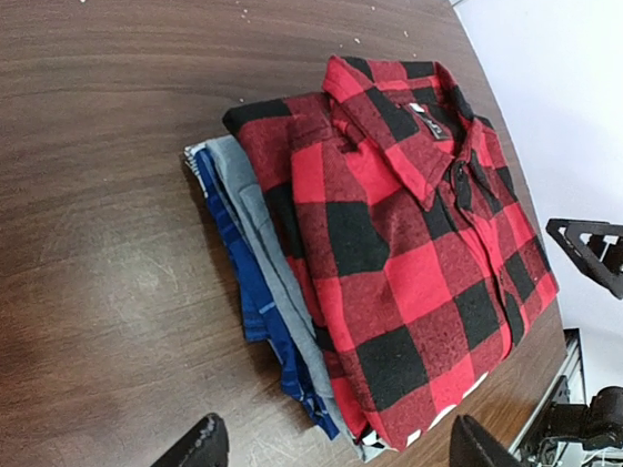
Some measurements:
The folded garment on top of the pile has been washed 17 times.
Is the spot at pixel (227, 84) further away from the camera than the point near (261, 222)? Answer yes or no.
Yes

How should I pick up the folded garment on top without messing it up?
Slide a flat support or both hands underneath it and lift it level so the folds stay in place.

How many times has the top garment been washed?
17 times

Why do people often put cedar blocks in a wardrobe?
Cedar's scent helps keep moths away and leaves clothes smelling fresh.

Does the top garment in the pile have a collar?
Yes, it does.

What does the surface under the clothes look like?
Dark brown wood grain

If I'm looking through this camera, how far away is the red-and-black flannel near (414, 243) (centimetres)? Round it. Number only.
21

